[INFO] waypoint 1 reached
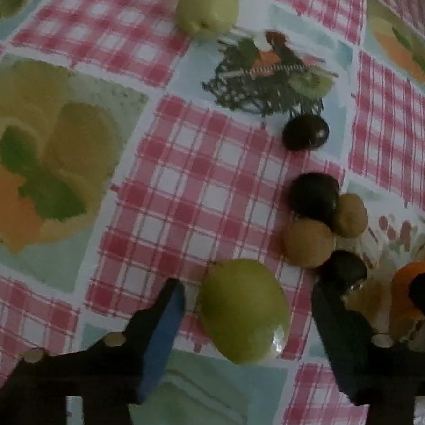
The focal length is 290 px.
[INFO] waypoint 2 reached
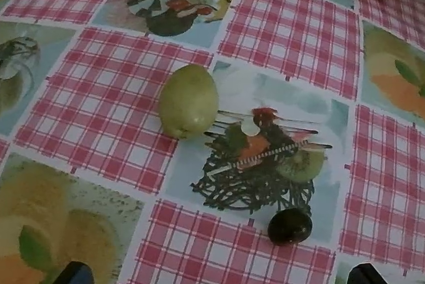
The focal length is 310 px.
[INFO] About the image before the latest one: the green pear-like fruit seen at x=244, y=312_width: 39 millimetres
